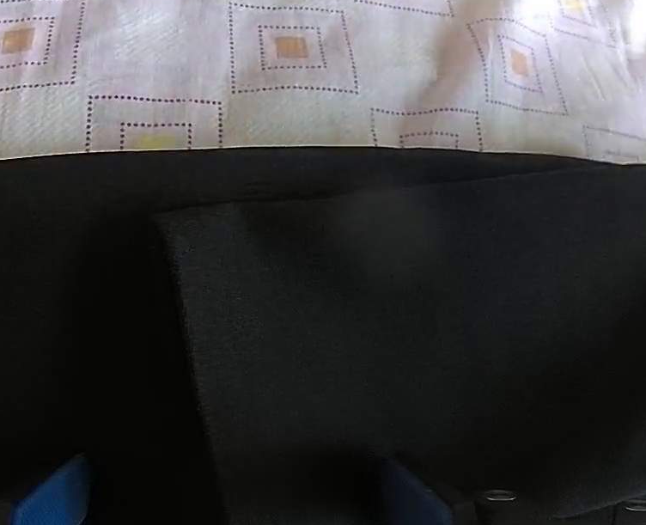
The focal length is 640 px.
Compute the depth of the point at [185, 98] in camera coordinates. Reply in plain English.

The range from the camera to the point at [185, 98] is 186 mm.

Where in the image can you see the bed sheet?

[157, 27]

How far off is the point at [643, 265] from whoever took this picture? Reply in plain English.

From where the picture was taken, the point at [643, 265] is about 173 mm away.

